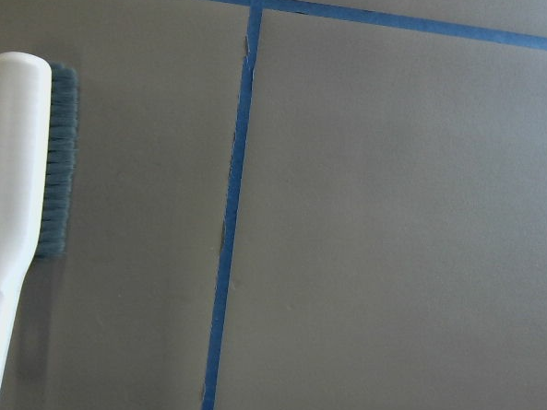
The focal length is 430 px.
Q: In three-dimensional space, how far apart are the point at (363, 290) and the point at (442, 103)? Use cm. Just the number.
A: 16.8
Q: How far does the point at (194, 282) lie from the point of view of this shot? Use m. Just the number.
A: 0.348
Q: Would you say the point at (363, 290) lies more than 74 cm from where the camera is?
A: No
